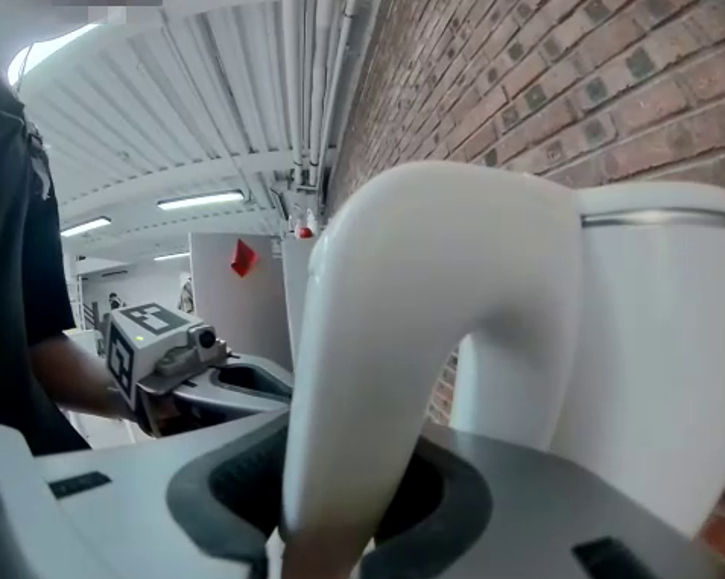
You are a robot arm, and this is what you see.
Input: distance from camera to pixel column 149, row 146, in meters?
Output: 1.58
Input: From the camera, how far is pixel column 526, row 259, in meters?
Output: 0.06
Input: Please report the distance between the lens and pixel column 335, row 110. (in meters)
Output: 1.62
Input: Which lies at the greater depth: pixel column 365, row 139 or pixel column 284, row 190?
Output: pixel column 284, row 190
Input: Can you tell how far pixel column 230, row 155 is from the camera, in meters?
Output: 2.18
